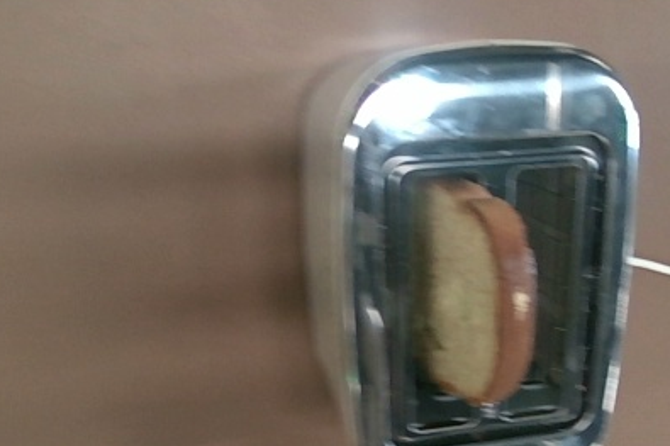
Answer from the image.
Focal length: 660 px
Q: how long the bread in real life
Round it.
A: 0.11 m, roughly.
